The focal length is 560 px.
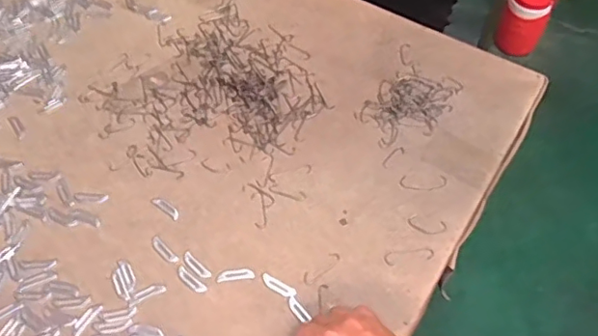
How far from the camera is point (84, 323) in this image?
51.6 centimetres

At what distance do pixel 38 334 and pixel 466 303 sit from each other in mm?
1066

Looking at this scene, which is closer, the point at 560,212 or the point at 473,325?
the point at 473,325

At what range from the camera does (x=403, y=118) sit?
24.90 inches

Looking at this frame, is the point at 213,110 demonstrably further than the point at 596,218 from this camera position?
No

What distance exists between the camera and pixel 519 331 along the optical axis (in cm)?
134.1

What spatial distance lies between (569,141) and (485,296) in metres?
0.566

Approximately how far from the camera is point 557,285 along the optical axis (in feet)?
4.636

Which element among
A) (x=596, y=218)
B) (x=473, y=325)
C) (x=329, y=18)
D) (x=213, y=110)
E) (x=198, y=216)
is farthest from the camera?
(x=596, y=218)

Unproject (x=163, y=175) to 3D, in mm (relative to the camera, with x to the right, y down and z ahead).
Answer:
(-146, 8, 602)

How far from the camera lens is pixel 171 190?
592 mm

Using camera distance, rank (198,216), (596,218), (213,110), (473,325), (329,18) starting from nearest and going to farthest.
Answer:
(198,216) → (213,110) → (329,18) → (473,325) → (596,218)

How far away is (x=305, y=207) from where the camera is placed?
57.8 cm

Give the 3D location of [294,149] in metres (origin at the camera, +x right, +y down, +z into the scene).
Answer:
(-0.005, -0.021, 0.618)

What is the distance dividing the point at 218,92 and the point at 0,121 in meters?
0.254

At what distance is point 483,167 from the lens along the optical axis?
598mm

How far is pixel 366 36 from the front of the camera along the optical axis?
0.701 meters

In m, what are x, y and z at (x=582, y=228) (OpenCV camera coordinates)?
(0.763, 0.163, 1.507)

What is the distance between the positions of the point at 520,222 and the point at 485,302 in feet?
0.854

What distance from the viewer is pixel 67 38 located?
2.352 feet

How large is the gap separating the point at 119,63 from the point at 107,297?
11.84 inches

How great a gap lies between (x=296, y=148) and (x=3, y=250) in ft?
1.037

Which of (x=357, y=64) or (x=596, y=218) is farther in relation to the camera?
(x=596, y=218)
